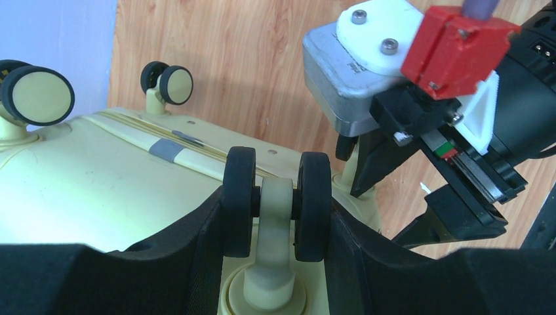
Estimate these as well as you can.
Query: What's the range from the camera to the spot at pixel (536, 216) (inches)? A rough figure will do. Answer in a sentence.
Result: The spot at pixel (536, 216) sits 12 in from the camera.
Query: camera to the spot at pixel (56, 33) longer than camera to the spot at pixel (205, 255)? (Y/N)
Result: Y
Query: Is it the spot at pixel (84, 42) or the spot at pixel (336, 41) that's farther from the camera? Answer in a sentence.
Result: Between the spot at pixel (84, 42) and the spot at pixel (336, 41), the greater distance from the camera belongs to the spot at pixel (84, 42).
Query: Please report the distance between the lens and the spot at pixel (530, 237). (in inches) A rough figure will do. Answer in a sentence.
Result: The camera is separated from the spot at pixel (530, 237) by 13 in.
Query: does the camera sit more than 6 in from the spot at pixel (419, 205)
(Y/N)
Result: Y
